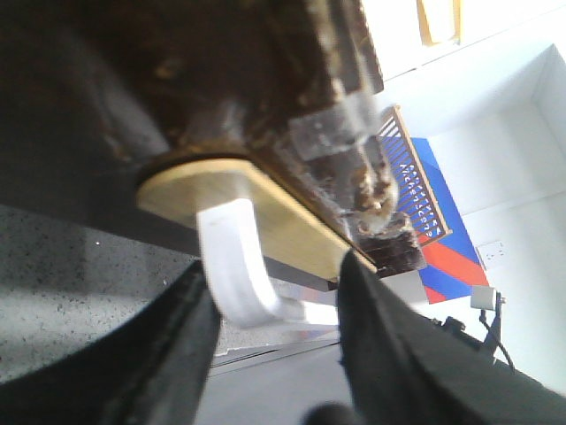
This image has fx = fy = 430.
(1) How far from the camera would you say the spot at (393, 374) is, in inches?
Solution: The camera is 3.3 inches from the spot at (393, 374).
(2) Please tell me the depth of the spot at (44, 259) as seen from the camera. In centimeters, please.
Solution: That's 24.1 centimeters.
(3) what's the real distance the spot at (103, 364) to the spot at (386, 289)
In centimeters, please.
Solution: I'd say 6.5 centimeters.
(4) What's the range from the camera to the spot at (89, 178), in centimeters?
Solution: Looks like 8.8 centimeters.
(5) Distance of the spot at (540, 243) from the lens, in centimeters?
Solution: The depth is 152.4 centimeters.
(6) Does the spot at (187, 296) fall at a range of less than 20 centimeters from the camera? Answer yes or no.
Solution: Yes.
